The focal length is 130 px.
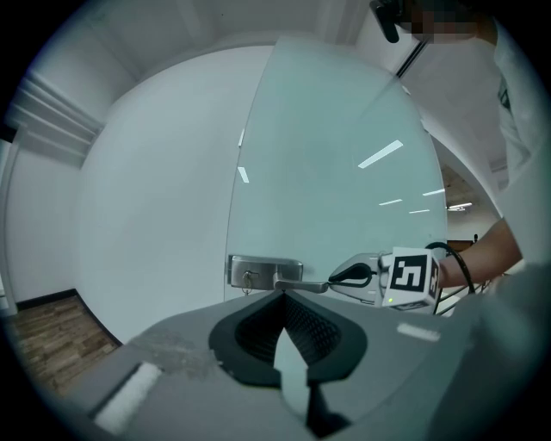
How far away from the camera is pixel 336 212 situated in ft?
1.246

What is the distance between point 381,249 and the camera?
39.6 centimetres

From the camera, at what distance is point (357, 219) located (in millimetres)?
389

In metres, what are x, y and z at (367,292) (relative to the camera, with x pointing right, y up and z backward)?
(0.165, -0.130, -0.194)

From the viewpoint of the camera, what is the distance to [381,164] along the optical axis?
0.402m

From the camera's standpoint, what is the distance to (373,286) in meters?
0.191

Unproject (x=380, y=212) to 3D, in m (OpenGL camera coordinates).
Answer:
(0.376, 0.035, -0.399)

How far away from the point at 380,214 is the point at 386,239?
10.0 centimetres

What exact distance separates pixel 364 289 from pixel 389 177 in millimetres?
462

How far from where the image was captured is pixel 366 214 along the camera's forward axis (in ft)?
1.289

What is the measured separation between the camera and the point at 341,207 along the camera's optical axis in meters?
0.382

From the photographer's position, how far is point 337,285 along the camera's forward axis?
0.239 meters

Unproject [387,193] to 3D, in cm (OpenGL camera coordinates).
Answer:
(42.2, 10.9, -40.3)

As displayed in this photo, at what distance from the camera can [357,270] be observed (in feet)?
0.769

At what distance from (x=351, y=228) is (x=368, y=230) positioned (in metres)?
0.071
